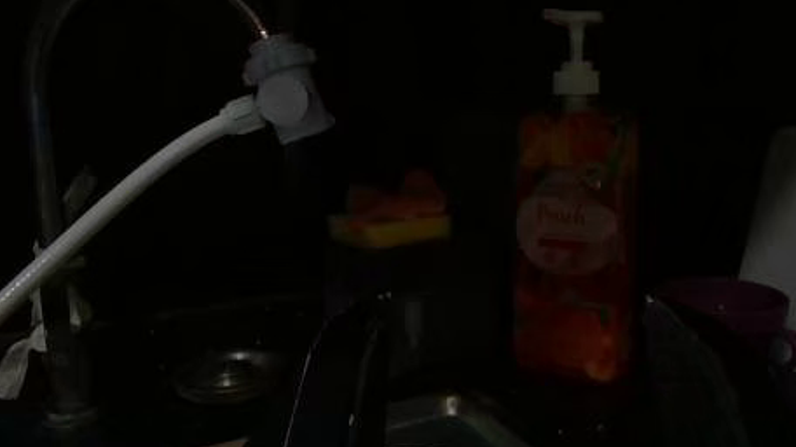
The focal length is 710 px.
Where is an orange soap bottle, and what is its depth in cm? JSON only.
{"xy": [578, 152], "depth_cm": 50.9}
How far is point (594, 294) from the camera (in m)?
0.518
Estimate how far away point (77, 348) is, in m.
0.436
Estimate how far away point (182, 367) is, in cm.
53.0
